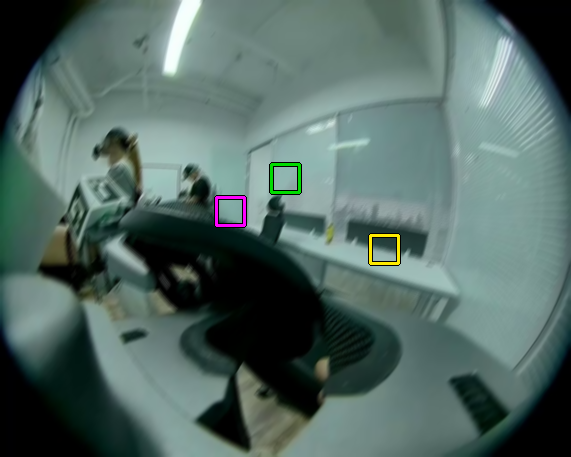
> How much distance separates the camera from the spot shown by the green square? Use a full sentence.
Looking through the camera, the spot shown by the green square is about 7.0 ft away.
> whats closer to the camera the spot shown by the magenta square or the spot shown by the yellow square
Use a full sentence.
Of the spot shown by the magenta square and the spot shown by the yellow square, the camera is closer to the spot shown by the yellow square.
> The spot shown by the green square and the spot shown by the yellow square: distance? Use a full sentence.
The direct distance between the spot shown by the green square and the spot shown by the yellow square works out to 5.7 ft.
